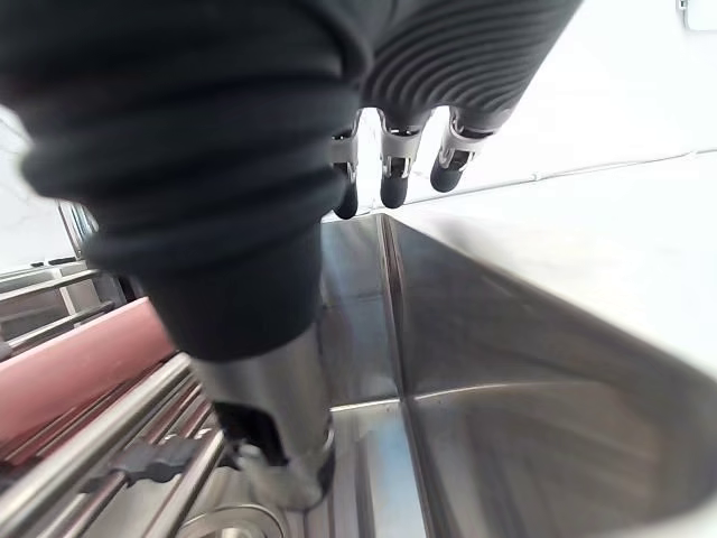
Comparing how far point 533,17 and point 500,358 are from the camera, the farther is point 500,358.
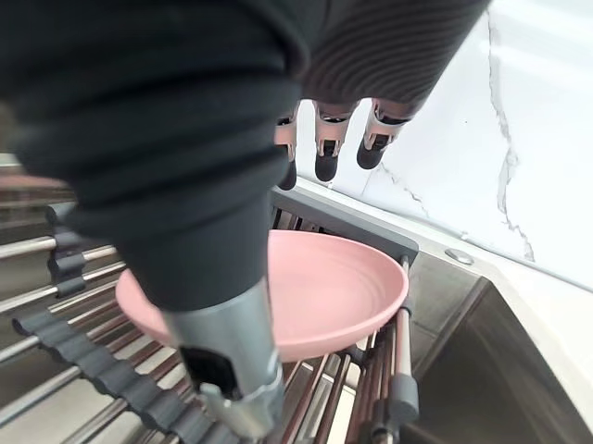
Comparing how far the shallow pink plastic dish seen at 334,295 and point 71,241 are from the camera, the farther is the shallow pink plastic dish seen at 334,295.
